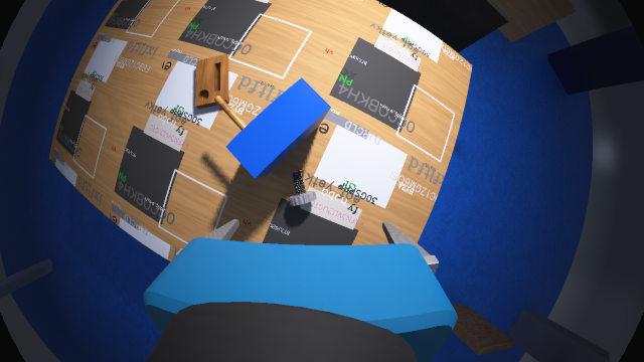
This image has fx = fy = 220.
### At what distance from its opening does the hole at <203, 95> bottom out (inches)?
0.4 inches

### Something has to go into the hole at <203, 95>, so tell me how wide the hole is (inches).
0.7 inches

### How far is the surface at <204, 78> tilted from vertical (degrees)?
90°

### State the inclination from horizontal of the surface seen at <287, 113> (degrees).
0°

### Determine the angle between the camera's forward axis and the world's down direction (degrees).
8°

